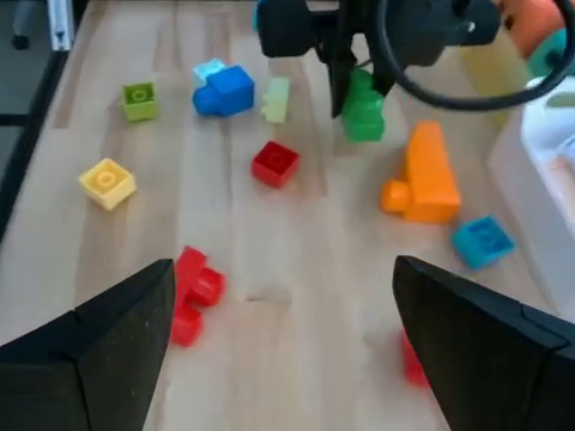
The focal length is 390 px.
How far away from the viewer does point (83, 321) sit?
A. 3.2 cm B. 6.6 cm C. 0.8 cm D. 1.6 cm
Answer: B.
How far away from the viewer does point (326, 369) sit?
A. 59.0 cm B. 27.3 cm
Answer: B.
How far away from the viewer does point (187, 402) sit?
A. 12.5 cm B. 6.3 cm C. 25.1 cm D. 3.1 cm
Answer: C.
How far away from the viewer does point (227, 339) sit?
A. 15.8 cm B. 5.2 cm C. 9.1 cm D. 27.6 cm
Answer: D.
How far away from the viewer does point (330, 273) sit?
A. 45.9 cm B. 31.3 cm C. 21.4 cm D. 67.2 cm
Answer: B.
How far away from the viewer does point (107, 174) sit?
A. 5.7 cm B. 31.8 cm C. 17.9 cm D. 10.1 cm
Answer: B.
